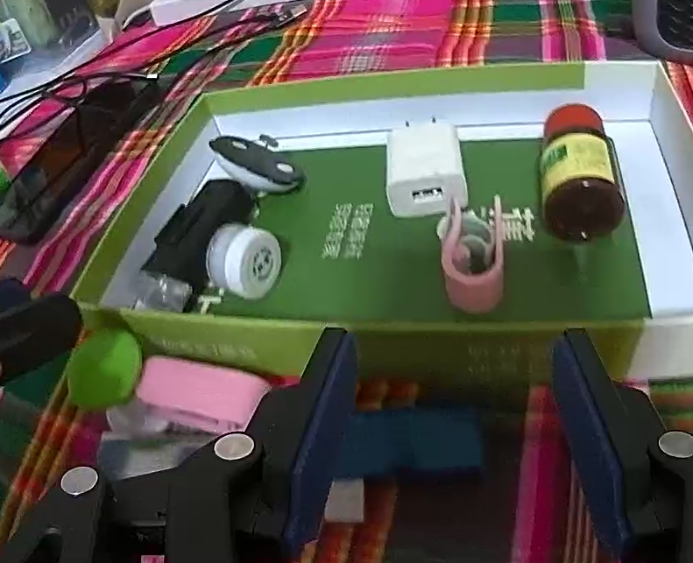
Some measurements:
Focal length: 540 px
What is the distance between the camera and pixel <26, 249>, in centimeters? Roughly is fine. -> Approximately 29 cm
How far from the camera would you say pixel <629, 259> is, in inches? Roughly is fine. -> Approximately 7 in
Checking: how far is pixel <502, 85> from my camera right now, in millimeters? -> Approximately 234 mm
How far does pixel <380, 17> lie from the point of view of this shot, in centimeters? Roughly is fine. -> Approximately 38 cm
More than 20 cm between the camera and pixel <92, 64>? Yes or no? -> Yes
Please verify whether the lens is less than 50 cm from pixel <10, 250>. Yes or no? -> Yes
